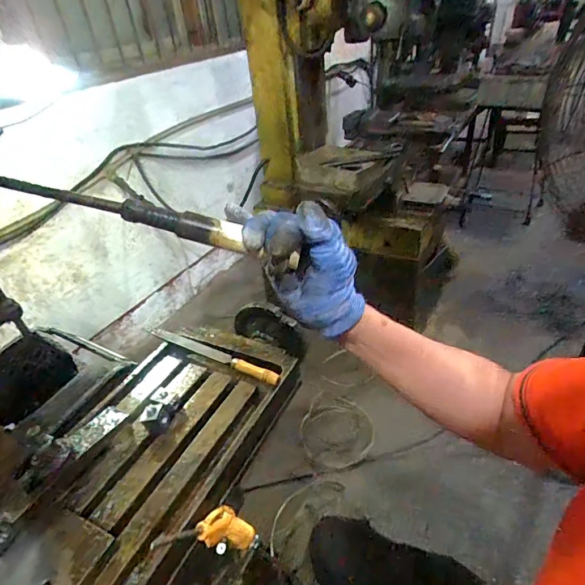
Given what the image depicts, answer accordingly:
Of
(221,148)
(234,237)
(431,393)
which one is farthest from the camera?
(221,148)

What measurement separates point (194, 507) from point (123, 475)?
0.327ft

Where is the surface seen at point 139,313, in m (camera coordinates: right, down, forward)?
(-0.762, 0.103, 2.095)

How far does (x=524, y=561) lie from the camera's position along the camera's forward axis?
4.059ft

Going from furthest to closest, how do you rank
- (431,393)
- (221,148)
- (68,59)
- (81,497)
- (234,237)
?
(221,148) → (68,59) → (81,497) → (431,393) → (234,237)

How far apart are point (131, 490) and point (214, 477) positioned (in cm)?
9.9

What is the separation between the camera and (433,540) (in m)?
1.303

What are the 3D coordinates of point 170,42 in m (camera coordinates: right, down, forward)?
(-0.564, -1.157, 1.946)

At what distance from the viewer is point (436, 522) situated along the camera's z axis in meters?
1.321

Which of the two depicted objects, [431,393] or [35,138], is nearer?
[431,393]

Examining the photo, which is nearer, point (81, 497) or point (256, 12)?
point (81, 497)

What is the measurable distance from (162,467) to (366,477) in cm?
101.7

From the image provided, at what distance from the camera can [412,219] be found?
1600mm

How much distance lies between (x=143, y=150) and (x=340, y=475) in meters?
1.634

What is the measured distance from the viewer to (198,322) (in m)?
2.408

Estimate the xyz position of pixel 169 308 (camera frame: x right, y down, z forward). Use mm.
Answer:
(-657, 83, 2247)

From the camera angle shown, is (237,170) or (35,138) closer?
(35,138)

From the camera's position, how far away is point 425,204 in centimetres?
157.8

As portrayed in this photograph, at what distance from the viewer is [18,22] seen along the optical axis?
1.511 m

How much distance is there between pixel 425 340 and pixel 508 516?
123.5 centimetres

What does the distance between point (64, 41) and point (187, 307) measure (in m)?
1.316

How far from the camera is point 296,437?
58.42 inches

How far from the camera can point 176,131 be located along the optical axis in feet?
6.689
